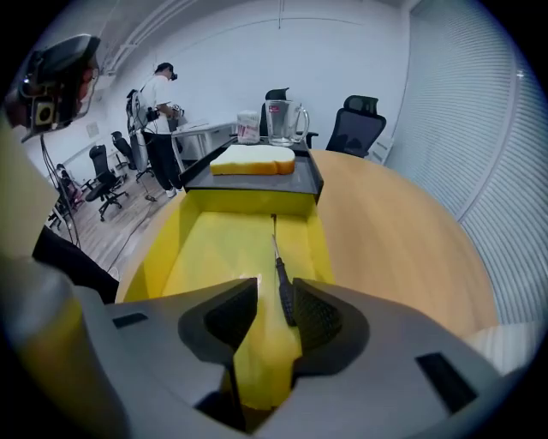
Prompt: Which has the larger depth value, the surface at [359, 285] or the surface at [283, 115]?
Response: surface at [283, 115]

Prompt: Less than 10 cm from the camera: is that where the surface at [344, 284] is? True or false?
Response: false

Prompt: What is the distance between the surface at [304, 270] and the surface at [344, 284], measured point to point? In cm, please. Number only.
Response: 5.7

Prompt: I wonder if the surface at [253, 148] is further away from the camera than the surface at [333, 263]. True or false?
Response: true

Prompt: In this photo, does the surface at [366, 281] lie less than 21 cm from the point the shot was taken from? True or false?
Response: true

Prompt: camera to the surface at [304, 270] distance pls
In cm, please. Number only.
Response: 14.9

